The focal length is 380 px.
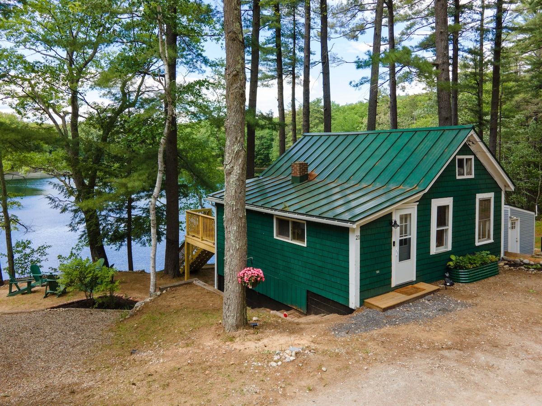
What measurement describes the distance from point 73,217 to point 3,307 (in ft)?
23.1

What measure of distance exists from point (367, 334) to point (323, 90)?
44.3 feet

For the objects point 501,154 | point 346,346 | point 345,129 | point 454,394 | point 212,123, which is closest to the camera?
point 454,394

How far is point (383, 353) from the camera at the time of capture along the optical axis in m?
5.64

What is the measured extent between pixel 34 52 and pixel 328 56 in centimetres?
1248

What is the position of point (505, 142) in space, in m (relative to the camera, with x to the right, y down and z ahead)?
(16.26, -4.21, 26.22)

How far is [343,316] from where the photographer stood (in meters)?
7.46

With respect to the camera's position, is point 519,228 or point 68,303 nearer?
point 68,303

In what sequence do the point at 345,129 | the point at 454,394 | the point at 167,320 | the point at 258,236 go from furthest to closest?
the point at 345,129 > the point at 258,236 > the point at 167,320 > the point at 454,394

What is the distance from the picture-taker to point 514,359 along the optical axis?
5438 millimetres

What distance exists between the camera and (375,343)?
6.00m

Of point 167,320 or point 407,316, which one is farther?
point 167,320

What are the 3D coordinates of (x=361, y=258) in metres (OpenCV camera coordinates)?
(1.85, 1.13, 7.75)

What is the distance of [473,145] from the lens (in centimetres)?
971

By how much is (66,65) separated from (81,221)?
270 inches

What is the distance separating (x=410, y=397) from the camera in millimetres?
4508

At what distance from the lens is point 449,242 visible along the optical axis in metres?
9.48

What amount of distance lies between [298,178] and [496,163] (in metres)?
5.29

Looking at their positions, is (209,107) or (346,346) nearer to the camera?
(346,346)

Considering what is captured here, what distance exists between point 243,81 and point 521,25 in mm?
18813

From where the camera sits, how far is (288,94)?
2569cm

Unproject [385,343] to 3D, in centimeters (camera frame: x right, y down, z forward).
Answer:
(183, 223, 602)

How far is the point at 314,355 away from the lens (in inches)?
221
